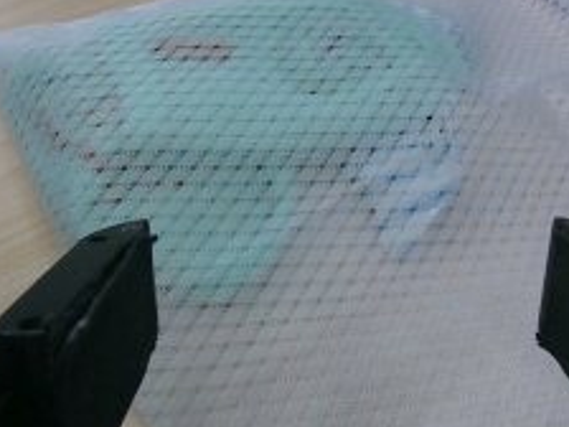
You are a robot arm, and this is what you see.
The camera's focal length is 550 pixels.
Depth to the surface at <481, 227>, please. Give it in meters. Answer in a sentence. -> Looking through the camera, the surface at <481, 227> is about 0.209m away.
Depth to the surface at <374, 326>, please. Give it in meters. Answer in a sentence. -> Looking through the camera, the surface at <374, 326> is about 0.183m away.
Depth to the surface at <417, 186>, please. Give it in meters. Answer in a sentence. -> Looking through the camera, the surface at <417, 186> is about 0.211m away.
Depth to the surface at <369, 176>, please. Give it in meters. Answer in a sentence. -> Looking through the camera, the surface at <369, 176> is about 0.208m away.
